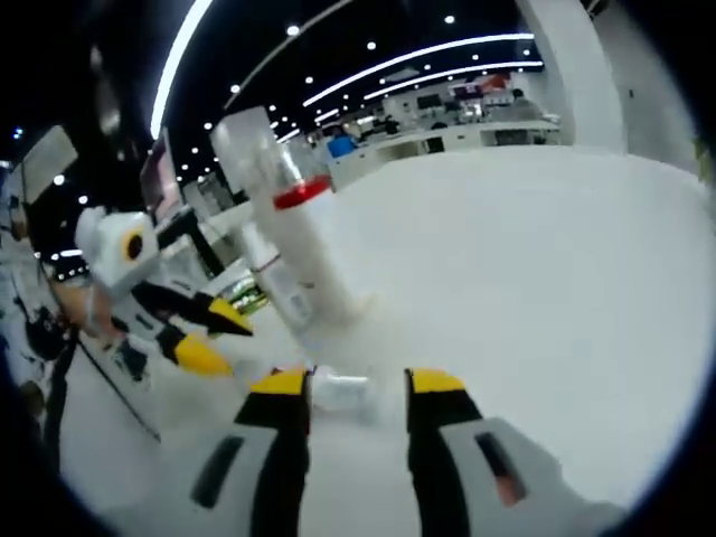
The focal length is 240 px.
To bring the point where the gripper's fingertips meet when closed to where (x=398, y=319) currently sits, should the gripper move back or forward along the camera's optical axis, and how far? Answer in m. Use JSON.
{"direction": "forward", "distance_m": 0.072}

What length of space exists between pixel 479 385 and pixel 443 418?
0.275ft

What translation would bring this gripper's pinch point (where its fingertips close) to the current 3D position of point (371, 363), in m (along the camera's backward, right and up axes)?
(-0.043, -0.001, -0.018)

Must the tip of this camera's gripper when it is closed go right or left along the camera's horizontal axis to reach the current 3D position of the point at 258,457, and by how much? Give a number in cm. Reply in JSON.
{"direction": "left", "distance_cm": 3.7}

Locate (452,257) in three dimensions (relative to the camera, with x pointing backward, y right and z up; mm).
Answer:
(-246, 104, 11)

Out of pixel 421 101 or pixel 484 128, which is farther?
pixel 421 101

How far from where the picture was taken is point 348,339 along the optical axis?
200mm

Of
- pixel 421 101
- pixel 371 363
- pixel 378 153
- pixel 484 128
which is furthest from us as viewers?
pixel 421 101

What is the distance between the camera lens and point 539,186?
32.0cm

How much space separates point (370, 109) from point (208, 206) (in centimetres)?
415.7

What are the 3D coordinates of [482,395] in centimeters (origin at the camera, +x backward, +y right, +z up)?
(-11.5, 7.7, -8.0)

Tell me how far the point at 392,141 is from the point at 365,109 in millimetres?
2881

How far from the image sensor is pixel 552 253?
18.5 cm

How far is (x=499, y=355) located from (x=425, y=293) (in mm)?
95

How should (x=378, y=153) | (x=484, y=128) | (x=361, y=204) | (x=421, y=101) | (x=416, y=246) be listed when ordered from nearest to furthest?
(x=416, y=246)
(x=361, y=204)
(x=484, y=128)
(x=378, y=153)
(x=421, y=101)

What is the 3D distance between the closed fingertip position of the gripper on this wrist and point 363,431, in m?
0.050

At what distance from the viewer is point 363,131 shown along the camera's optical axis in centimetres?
456.2

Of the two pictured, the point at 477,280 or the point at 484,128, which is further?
the point at 484,128

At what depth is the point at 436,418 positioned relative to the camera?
0.061 meters

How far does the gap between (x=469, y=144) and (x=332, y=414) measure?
2.288 metres

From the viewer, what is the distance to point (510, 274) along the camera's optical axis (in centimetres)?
18.9

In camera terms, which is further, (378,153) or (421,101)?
(421,101)

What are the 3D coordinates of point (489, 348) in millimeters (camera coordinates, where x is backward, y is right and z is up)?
(-140, 93, -58)

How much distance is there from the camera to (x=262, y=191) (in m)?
0.188

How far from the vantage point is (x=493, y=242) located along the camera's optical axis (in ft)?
0.787

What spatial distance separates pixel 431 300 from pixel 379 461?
0.143m

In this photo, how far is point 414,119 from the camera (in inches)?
167.23
